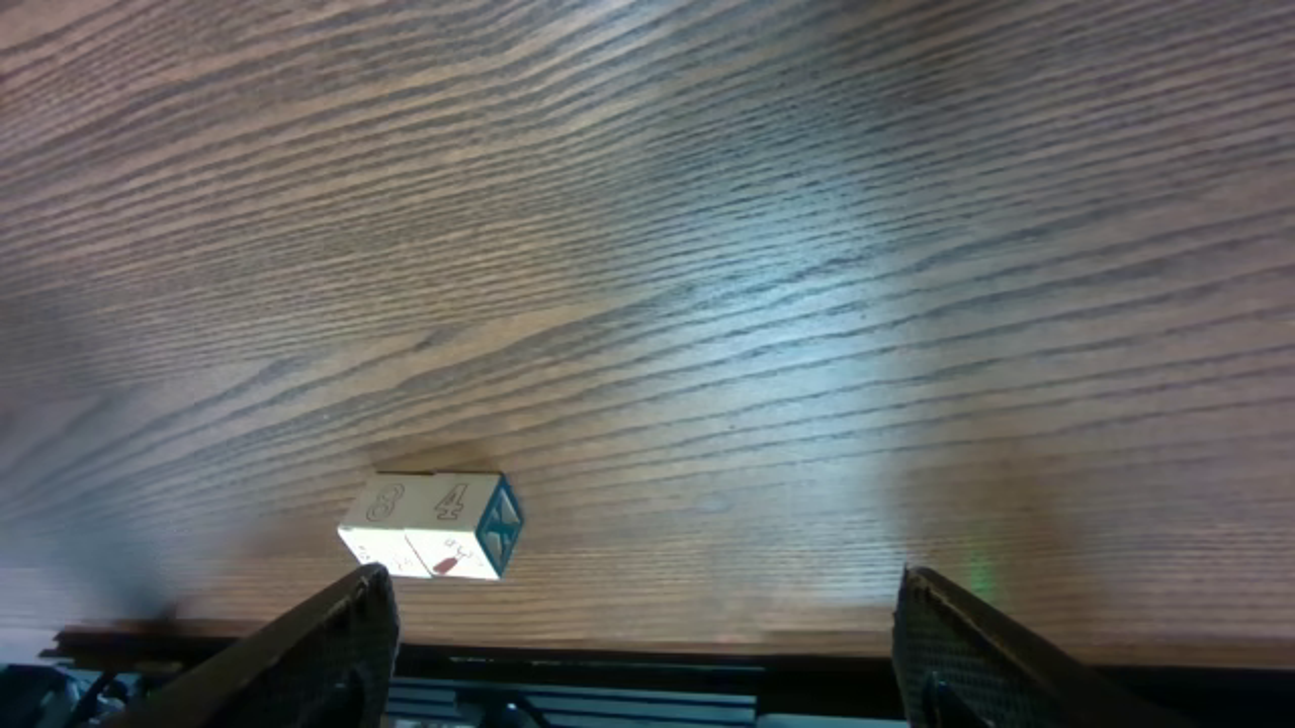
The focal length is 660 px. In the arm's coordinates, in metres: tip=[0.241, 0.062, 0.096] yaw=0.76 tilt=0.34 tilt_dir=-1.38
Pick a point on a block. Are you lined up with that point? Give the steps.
Block: pixel (429, 524)
Where the gripper would land: (718, 237)
Error right in the image ~ -0.096 m
Error up in the image ~ -0.118 m
Image right, in the arm's axes = (cos(yaw), sin(yaw)) = (cos(0.76), sin(0.76)) = (0.725, 0.689)
Image up, in the arm's axes = (-sin(yaw), cos(yaw)) = (-0.689, 0.725)
Move = error right * image right + error up * image up = -0.096 * (0.725, 0.689) + (-0.118) * (-0.689, 0.725) = (0.012, -0.152) m
New position = tip + move = (0.241, 0.062) + (0.012, -0.152) = (0.253, -0.090) m
Length of the move = sqrt(0.012**2 + (-0.152)**2) = 0.152 m
Lined up (within 0.02 m)? 0.152 >= 0.02, so no
